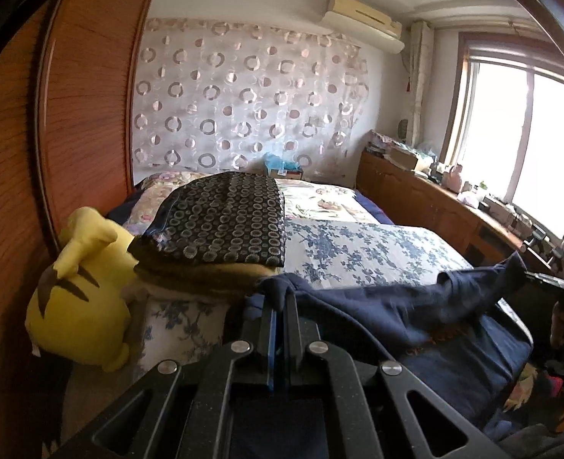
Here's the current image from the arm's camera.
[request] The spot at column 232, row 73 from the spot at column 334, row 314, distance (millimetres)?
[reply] 2075 mm
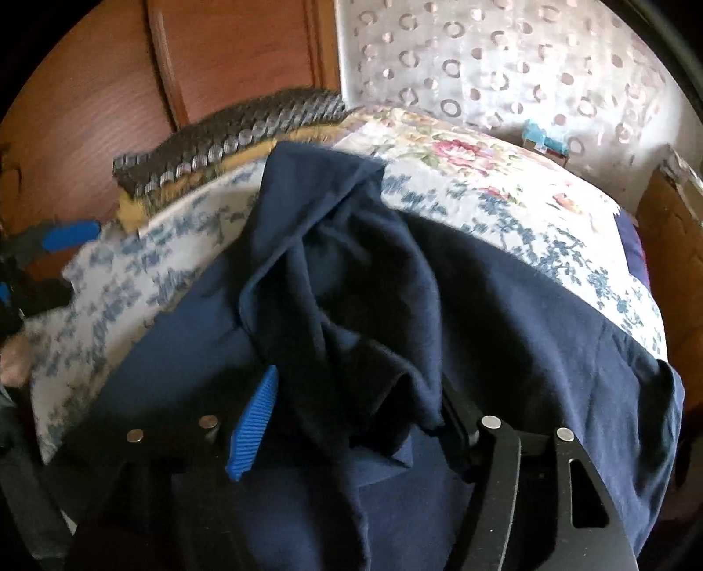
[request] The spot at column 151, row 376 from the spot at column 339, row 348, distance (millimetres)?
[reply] 89 mm
